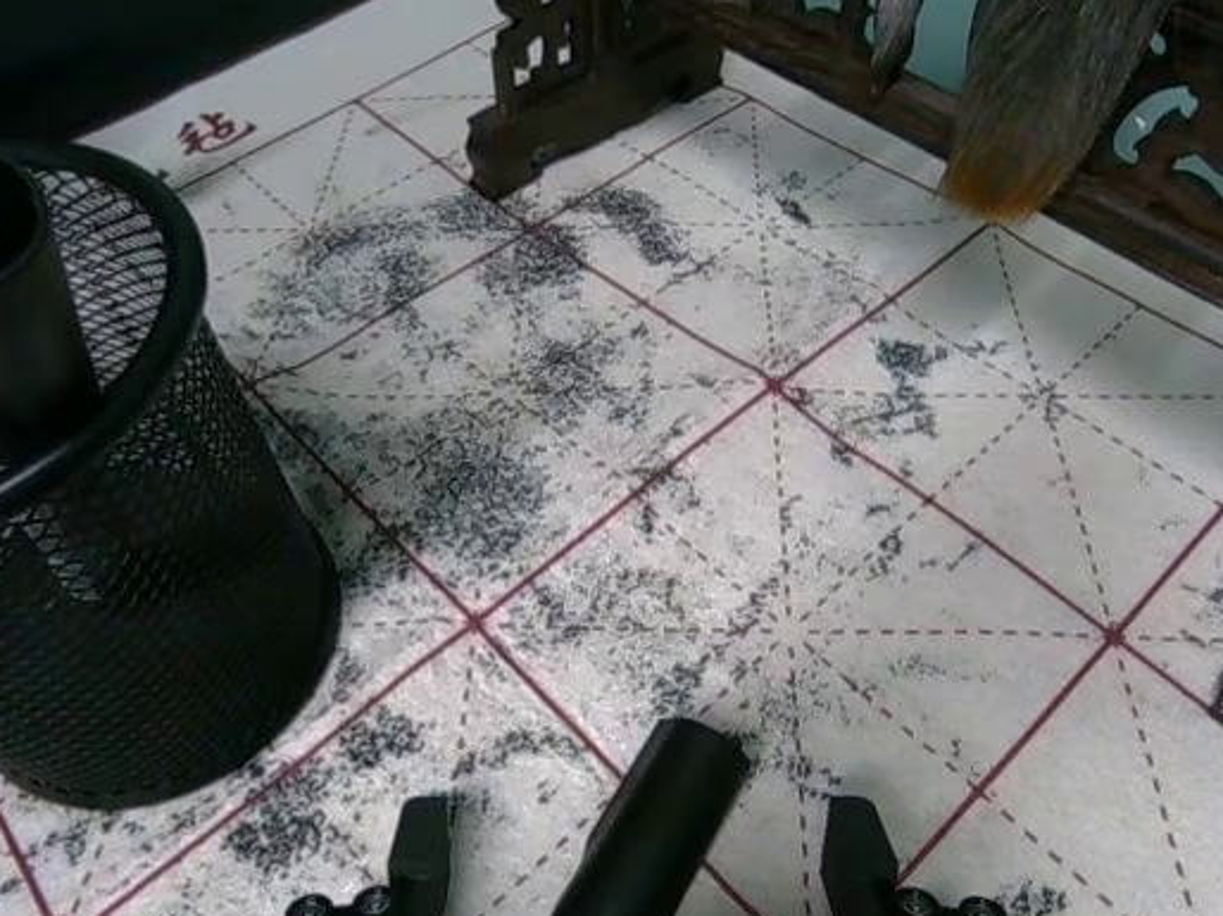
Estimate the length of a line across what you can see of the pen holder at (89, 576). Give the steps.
True span ≈ 12.5 cm
Edges: (88, 151), (88, 805)
Span in pixels = 805 − 151 = 654 px
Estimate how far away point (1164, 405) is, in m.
0.243
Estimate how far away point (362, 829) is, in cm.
19.0
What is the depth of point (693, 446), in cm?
24.1
